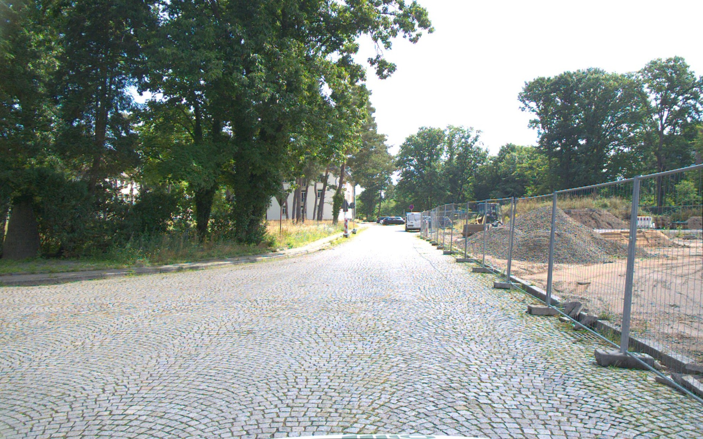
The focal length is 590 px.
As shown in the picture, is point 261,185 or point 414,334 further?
point 261,185

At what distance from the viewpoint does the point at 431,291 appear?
12406 mm

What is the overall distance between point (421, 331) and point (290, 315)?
7.55 feet

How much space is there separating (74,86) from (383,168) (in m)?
57.5

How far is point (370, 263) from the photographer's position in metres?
19.4

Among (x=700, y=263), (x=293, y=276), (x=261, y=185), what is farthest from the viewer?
(x=261, y=185)

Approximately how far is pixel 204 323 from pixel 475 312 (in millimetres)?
4348

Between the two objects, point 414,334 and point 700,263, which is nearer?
point 414,334

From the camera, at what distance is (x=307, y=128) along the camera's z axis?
2733 centimetres

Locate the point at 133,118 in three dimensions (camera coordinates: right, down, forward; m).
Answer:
(-10.83, -4.49, 28.66)

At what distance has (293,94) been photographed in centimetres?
2477

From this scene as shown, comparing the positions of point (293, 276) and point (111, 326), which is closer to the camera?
point (111, 326)

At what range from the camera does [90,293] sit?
519 inches

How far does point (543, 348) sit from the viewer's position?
7146 millimetres

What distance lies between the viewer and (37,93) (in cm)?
2179

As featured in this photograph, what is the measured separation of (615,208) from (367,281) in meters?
54.3

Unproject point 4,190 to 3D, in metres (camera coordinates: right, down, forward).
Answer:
(-12.62, -0.87, 21.19)

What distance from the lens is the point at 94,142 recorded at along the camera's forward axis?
2291cm

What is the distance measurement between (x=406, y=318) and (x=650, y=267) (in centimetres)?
1532

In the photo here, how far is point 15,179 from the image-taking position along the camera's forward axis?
21.2 metres

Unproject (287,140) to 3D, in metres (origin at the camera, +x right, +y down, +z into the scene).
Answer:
(-2.97, -3.07, 25.10)

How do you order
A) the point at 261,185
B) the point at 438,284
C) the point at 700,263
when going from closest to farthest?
the point at 438,284
the point at 700,263
the point at 261,185

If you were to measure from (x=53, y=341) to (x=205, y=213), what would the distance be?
20989mm
